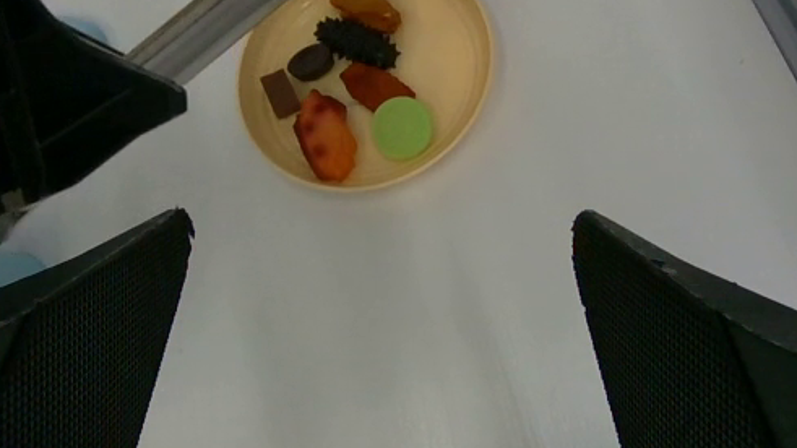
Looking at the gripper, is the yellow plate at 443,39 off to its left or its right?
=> Right
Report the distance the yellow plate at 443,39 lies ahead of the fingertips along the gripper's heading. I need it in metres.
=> Approximately 0.286 metres
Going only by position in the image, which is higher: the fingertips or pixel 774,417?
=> The fingertips
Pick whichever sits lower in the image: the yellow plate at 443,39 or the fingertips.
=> The fingertips
